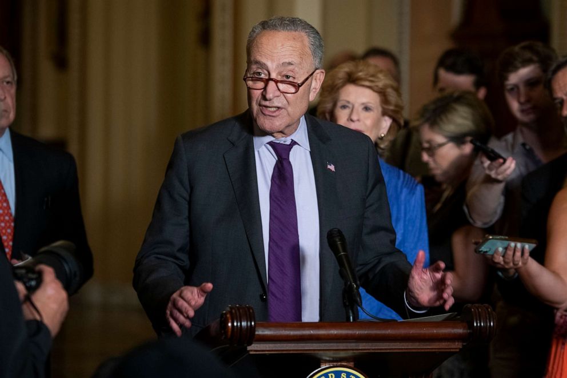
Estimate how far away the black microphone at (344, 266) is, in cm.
441.7
